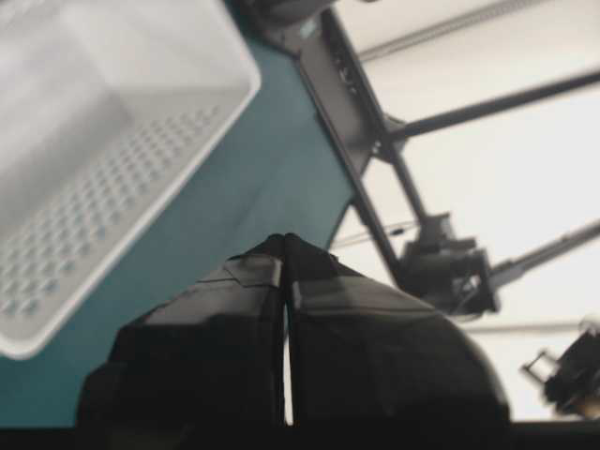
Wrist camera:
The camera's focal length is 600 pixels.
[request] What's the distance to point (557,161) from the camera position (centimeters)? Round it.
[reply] 124 cm
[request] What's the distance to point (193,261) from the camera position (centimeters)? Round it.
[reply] 54 cm
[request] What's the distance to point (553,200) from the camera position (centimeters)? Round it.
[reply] 128 cm
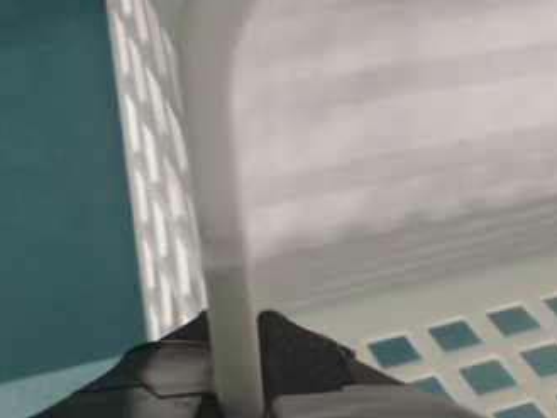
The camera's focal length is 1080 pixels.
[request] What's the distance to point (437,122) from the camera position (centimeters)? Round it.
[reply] 25 cm
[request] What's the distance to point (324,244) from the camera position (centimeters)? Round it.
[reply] 26 cm
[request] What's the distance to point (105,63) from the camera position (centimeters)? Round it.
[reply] 23 cm
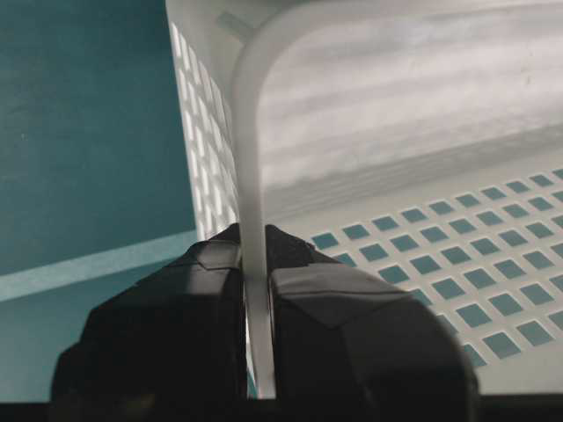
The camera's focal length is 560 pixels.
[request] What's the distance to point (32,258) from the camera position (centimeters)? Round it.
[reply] 25 cm
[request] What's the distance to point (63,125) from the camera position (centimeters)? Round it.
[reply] 23 cm
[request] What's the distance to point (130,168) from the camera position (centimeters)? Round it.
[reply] 25 cm
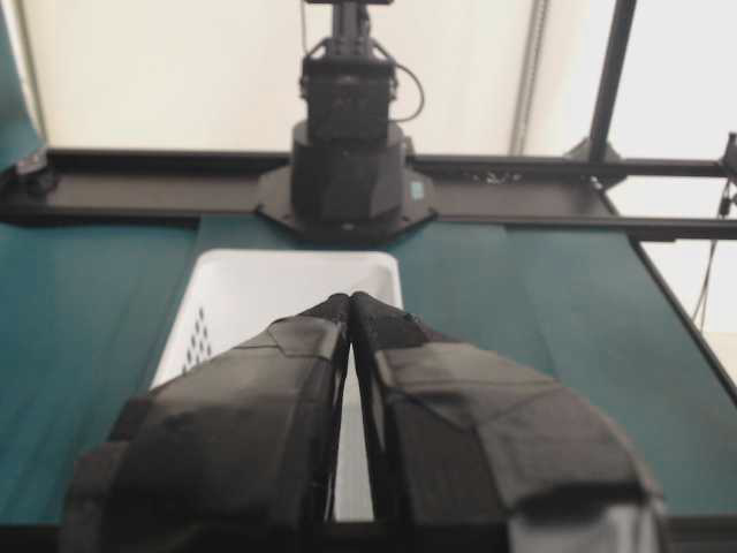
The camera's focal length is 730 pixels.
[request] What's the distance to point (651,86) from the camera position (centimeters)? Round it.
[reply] 124 cm
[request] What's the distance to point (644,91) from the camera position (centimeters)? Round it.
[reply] 125 cm
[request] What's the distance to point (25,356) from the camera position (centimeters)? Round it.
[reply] 58 cm
